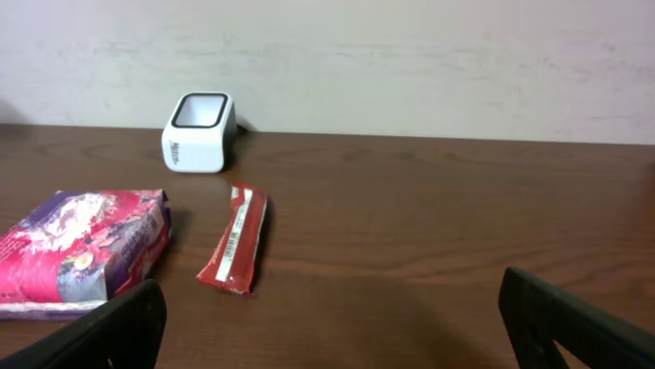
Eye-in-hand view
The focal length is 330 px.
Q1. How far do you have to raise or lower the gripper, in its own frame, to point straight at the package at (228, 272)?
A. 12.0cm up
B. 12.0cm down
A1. B. 12.0cm down

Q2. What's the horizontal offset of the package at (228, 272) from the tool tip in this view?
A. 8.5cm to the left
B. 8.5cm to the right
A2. A. 8.5cm to the left

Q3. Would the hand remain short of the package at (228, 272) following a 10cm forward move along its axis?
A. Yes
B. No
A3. A. Yes

